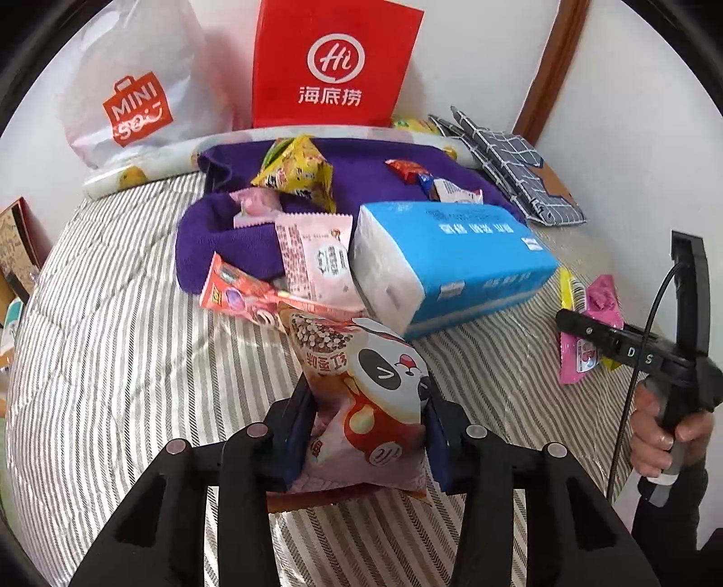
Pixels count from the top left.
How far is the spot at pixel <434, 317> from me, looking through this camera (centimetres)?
Estimated at 16.7 centimetres.
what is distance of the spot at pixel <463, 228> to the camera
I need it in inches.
Close to 7.0 inches.
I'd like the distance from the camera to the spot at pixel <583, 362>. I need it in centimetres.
It's about 17.3 centimetres away.
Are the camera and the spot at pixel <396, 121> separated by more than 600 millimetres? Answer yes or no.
no
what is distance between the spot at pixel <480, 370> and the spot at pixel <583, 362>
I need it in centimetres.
Straight line: 9.8 centimetres.
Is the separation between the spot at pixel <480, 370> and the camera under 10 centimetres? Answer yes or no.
no
